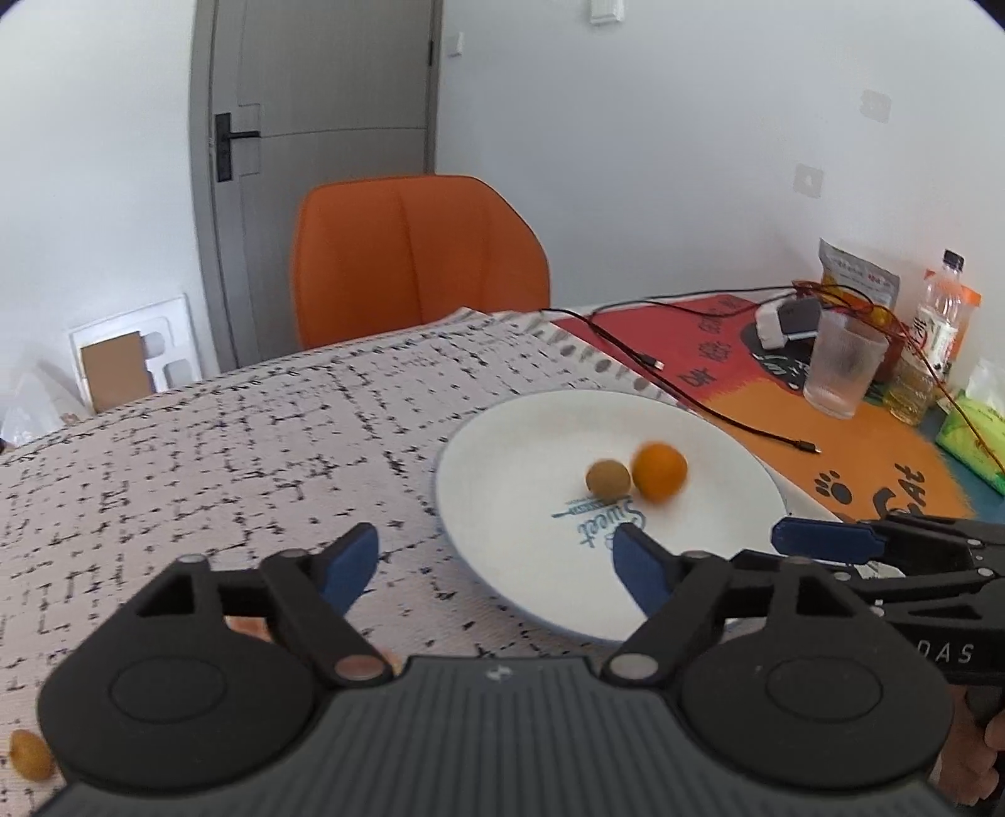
how wide the brownish round fruit at [608, 481] is (cm)? Roughly is fine. Say it as you would aloud.
Three centimetres

Based on this photo, what's the distance between the plate at [518, 509] and the brownish round fruit at [608, 481] (cm)? Roughly is fine. Say it as you would aloud.
Six centimetres

Camera-to-plate at [518, 509] range (cm)? Roughly is fine. Say it as you would aloud.
Twenty-seven centimetres

How much distance separates the camera from the brownish round fruit at [608, 481] (cm)? Roughly is fine. Say it as you would aloud.
Twenty-eight centimetres

